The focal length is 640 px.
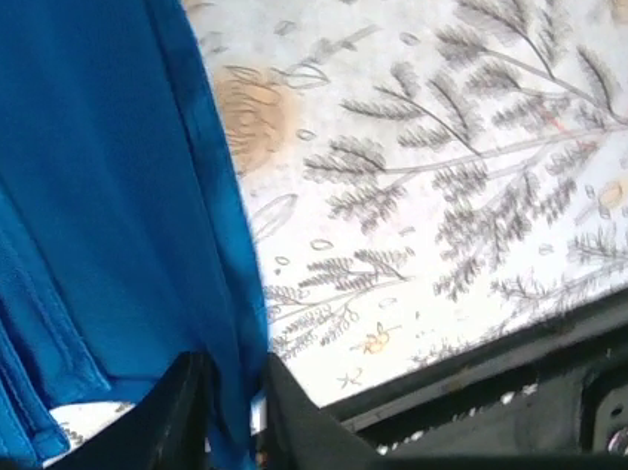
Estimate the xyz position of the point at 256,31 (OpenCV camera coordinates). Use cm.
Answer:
(-1.5, -5.1, 16.5)

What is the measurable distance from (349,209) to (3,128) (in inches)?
4.01

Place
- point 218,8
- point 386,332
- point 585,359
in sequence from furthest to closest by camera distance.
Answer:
point 585,359 → point 386,332 → point 218,8

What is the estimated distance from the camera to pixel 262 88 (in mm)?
172

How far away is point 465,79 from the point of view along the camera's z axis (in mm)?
194

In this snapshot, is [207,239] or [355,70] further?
[355,70]

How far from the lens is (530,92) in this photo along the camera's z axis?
0.204 metres

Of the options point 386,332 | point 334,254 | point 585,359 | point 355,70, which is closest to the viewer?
point 355,70

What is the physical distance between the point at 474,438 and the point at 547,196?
0.111 metres

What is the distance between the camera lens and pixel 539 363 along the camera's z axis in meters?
0.269

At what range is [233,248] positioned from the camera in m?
0.170

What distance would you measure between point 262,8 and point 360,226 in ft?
0.241

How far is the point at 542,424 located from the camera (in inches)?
11.31

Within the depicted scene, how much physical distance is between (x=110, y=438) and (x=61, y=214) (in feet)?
0.273

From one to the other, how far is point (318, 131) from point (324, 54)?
0.070ft

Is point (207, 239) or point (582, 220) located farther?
point (582, 220)

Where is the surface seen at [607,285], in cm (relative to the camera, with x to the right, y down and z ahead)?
(11.2, 2.0, 25.9)

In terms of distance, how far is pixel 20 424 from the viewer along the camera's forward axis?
17.5cm

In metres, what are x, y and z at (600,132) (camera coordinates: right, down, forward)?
(0.092, -0.033, 0.221)

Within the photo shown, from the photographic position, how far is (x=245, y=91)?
0.171 metres

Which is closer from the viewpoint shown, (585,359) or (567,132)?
(567,132)

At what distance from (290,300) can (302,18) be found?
86 mm

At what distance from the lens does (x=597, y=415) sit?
0.283m
